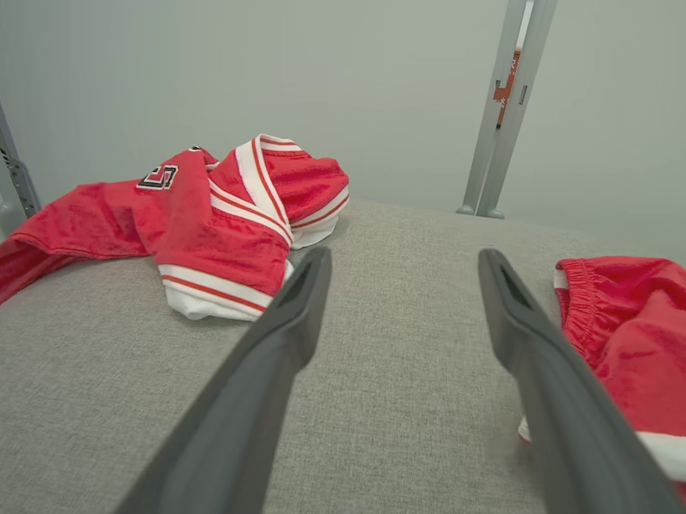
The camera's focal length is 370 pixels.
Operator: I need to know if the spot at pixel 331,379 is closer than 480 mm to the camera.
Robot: Yes
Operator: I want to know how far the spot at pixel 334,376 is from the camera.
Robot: 242 mm
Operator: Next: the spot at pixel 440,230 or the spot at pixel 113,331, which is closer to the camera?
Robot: The spot at pixel 113,331
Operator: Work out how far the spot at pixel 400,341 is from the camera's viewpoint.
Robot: 265 mm
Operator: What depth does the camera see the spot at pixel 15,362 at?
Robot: 260 mm
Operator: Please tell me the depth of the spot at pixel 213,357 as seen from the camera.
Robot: 257 mm
